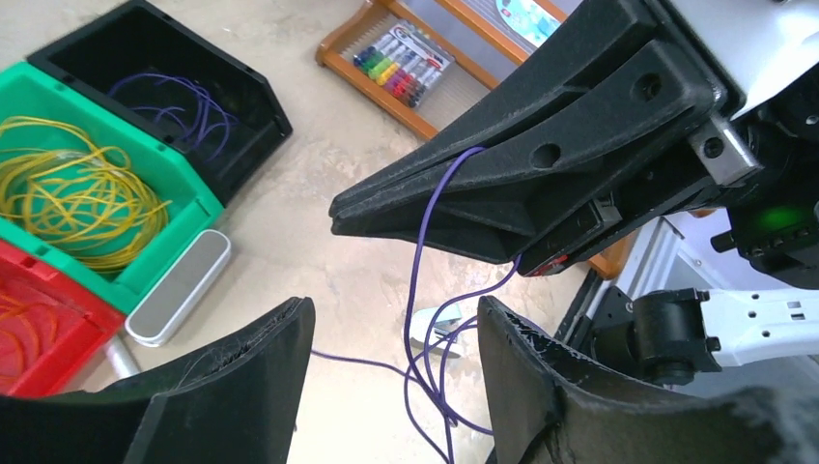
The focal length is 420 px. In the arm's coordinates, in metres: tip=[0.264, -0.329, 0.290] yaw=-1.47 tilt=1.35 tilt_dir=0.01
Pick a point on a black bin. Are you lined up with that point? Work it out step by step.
Black bin: at (134, 45)
Where the gripper would land if it went straight down: (295, 401)
Gap right in the image: about -0.209 m
Gap up in the image: about 0.318 m
Image right, in the arm's axes = (cos(yaw), sin(yaw)) = (cos(-1.47), sin(-1.47)) = (0.101, -0.995)
Image up, in the arm's axes = (-sin(yaw), cos(yaw)) = (0.995, 0.101)
Move = gap right * image right + gap up * image up = -0.209 * (0.101, -0.995) + 0.318 * (0.995, 0.101) = (0.295, 0.240) m
Target = tip + move = (0.264, -0.329) + (0.295, 0.240) = (0.559, -0.089) m
Length of the move = sqrt(0.295^2 + 0.240^2) = 0.380 m
Lined up (within 0.02 m)? 0.380 >= 0.02, so no
